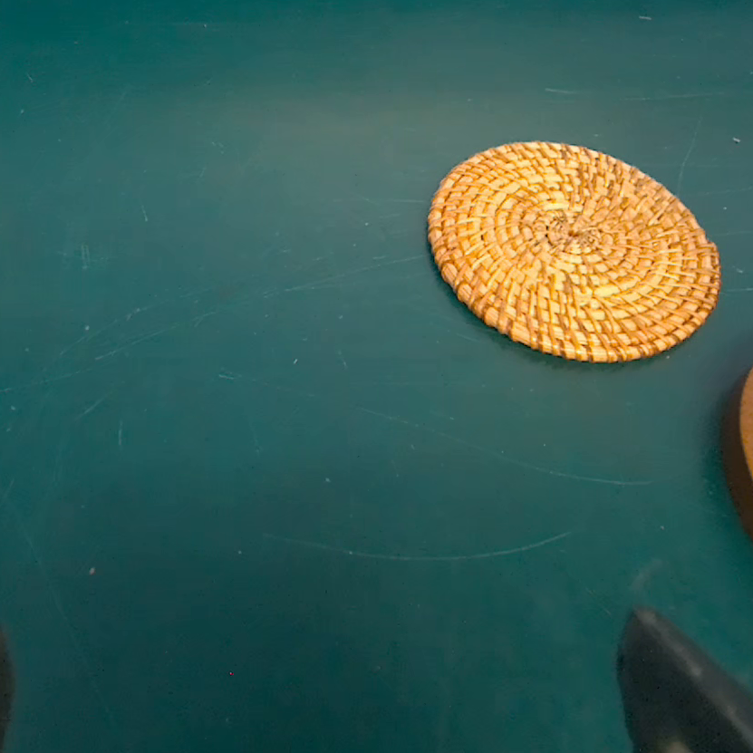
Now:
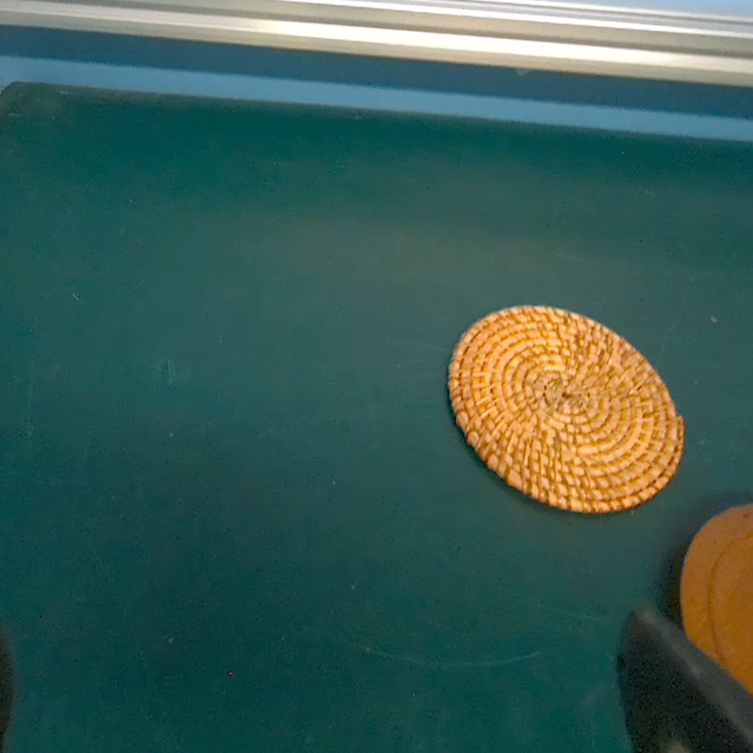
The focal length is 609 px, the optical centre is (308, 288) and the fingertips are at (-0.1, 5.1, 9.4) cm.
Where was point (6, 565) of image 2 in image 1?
out of view
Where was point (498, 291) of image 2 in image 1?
[480, 135]
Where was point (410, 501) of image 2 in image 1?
[392, 371]
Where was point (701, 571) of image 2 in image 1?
out of view
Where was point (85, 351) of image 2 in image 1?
out of view
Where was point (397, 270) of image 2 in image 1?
[357, 123]
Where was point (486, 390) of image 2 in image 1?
[476, 237]
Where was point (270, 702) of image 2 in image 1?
[227, 631]
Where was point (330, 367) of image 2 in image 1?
[282, 233]
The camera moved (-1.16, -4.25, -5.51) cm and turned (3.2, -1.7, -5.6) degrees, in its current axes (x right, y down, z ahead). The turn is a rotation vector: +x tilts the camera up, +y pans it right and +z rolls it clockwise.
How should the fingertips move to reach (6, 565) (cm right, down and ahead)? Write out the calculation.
Same point in image 1: out of view, so can't triangulate
Depth ≈ 23.0 cm
Right of the camera ≈ -11.4 cm
Down from the camera ≈ 9.7 cm
Offset = (right, down, depth) − fingertips = (-11.4, 9.7, 23.0) − (-0.1, 5.1, 9.4) = (-11.3, 4.6, 13.6) cm
Between the fingers? no
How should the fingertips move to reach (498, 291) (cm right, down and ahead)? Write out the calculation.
Same point in image 1: (480, 135)
Lens distortion: small, but non-square pixels can throw off triangulation
Depth ≈ 32.9 cm
Right of the camera = (x − centre x) × depth ÷ focal length = (498 − 308) × 32.9 ÷ 609 = 10.3 cm
Down from the camera = (y − centre y) × depth ÷ focal length = (291 − 288) × 32.9 ÷ 609 = 0.2 cm
Offset = (right, down, depth) − fingertips = (10.3, 0.2, 32.9) − (-0.1, 5.1, 9.4) = (10.4, -4.9, 23.5) cm
Between the fingers? no
